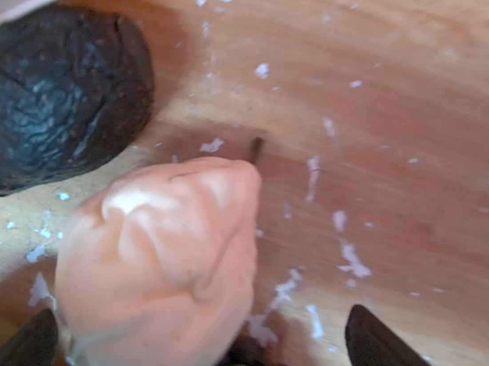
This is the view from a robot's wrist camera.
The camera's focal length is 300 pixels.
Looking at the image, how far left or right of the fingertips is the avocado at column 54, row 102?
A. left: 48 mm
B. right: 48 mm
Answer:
A
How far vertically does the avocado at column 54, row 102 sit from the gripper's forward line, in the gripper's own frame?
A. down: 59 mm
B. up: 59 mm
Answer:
B
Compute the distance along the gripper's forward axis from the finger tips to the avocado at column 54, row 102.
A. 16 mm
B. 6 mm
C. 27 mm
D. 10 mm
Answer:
C
